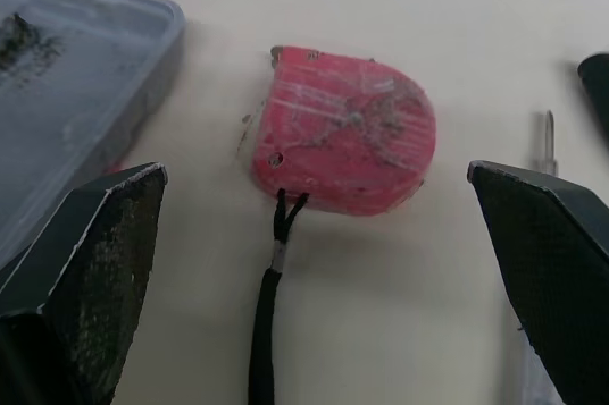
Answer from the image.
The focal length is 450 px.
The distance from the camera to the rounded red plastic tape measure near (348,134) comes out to 14.6 cm.
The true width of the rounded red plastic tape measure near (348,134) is 5.8 cm.
